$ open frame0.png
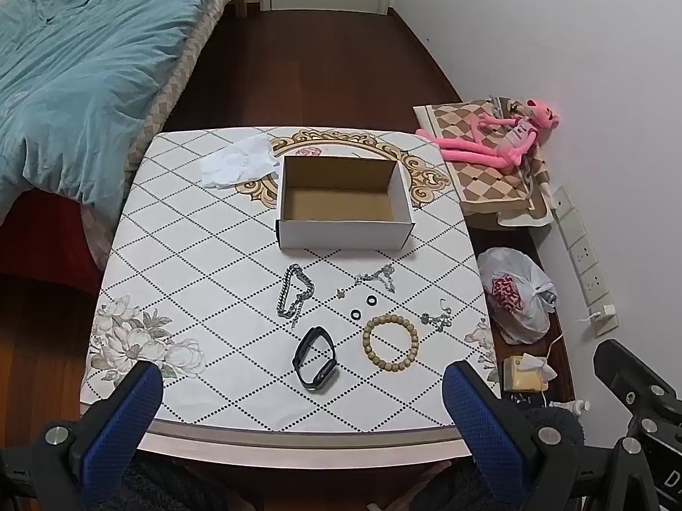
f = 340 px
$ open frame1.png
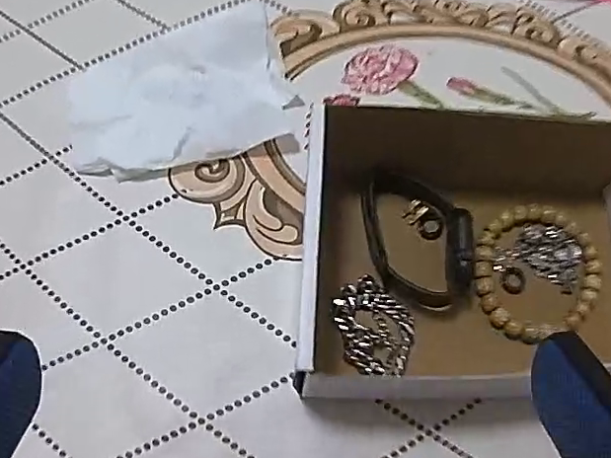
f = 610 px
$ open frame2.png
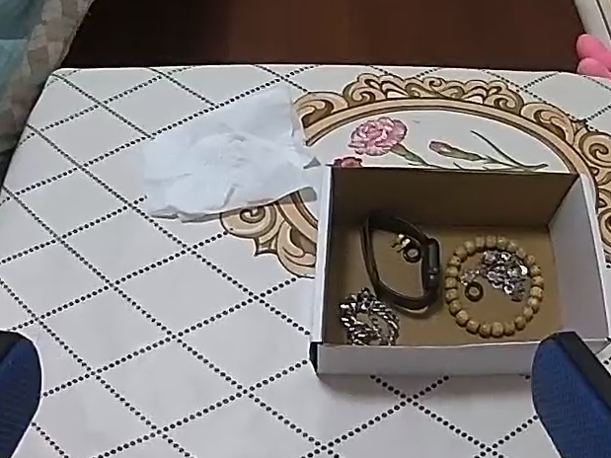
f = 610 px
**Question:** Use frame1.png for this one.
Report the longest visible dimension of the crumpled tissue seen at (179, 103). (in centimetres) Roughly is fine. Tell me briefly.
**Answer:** Probably 13 centimeters.

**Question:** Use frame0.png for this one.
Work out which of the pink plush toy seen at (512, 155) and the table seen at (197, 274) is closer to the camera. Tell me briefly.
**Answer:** Going with the table.

